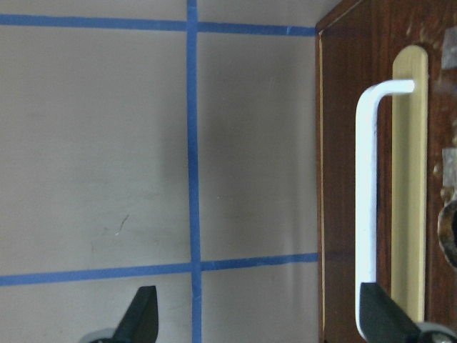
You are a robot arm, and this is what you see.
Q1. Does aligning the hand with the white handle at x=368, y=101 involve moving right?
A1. Yes

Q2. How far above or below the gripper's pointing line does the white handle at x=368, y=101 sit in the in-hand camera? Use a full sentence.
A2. According to the wrist camera, the white handle at x=368, y=101 sits relative to the claw's center line at 9.5 centimeters up.

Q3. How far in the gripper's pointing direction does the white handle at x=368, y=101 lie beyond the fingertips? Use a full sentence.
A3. The fingertips would draw level with the white handle at x=368, y=101 after a forward move of 5.4 centimeters.

